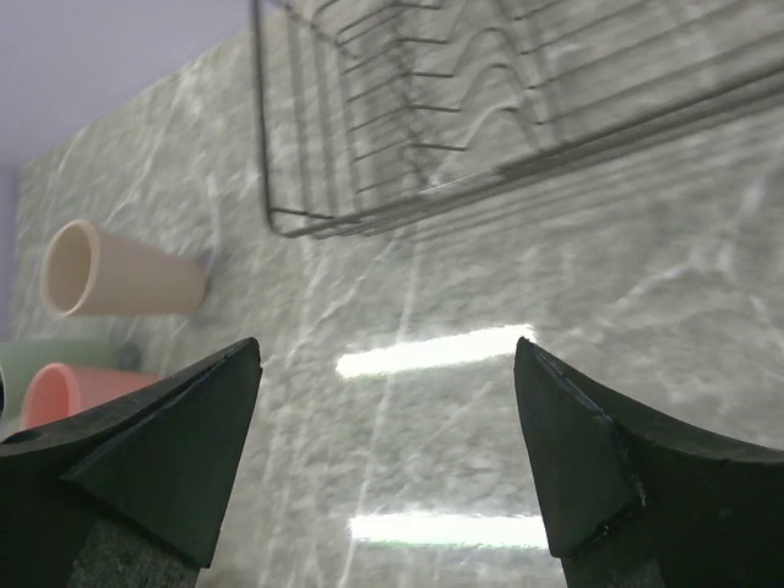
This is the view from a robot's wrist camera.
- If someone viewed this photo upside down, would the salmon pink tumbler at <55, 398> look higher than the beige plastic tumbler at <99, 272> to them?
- yes
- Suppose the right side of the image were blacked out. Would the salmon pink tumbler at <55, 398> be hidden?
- no
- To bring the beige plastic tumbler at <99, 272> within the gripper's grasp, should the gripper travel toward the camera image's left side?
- yes
